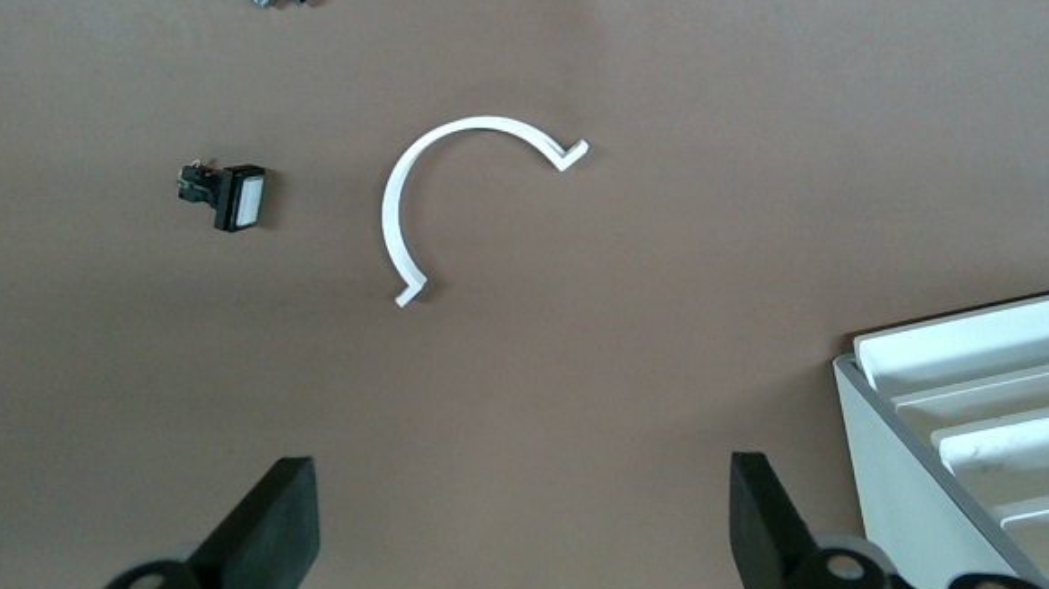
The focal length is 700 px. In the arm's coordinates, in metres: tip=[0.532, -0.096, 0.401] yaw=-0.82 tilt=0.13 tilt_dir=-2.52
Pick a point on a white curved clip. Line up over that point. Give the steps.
White curved clip: pixel (559, 155)
Spot straight below the gripper: (566, 172)
Error right in the picture ≈ -0.006 m
Error up in the picture ≈ 0.016 m
Picture right, in the arm's axes = (cos(yaw), sin(yaw)) = (cos(-0.82), sin(-0.82)) = (0.682, -0.731)
Picture up, in the arm's axes = (-sin(yaw), cos(yaw)) = (0.731, 0.682)
Move = error right * picture right + error up * picture up = -0.006 * (0.682, -0.731) + 0.016 * (0.731, 0.682) = (0.008, 0.015) m
New position = tip + move = (0.532, -0.096) + (0.008, 0.015) = (0.540, -0.081) m
Distance to move = sqrt(0.008^2 + 0.015^2) = 0.017 m
Already lined up (within 0.02 m)? 0.017 < 0.02, so yes
